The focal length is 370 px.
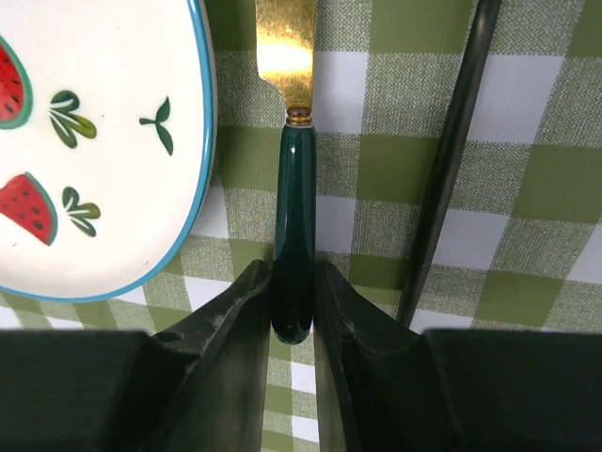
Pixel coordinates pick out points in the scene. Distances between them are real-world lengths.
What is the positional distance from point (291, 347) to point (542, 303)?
0.108m

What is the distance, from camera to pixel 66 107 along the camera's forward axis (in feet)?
0.418

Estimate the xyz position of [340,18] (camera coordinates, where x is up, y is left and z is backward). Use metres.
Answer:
(0.056, -0.012, -0.100)

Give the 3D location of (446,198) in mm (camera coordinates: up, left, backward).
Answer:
(8, -46, -115)

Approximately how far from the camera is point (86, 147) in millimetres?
134

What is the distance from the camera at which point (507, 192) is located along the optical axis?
0.378ft

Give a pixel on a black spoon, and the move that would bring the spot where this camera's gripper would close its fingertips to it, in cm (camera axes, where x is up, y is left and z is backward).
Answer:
(450,179), offset (3.2, -4.8, 3.8)

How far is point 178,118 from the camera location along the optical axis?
11.6 cm

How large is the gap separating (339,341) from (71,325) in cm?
20.5

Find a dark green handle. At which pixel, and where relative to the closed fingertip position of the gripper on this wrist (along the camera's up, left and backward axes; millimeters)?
(293, 226), offset (18, -1, 31)

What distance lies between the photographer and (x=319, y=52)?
0.349ft

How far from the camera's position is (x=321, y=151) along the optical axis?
0.401 ft

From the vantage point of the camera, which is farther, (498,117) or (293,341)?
(293,341)

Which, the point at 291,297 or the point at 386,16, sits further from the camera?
the point at 291,297

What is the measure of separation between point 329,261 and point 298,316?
0.026 m

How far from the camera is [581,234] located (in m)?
0.117

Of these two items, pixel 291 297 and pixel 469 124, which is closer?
pixel 469 124

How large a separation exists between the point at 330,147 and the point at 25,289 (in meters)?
0.156

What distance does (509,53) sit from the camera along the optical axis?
96 millimetres
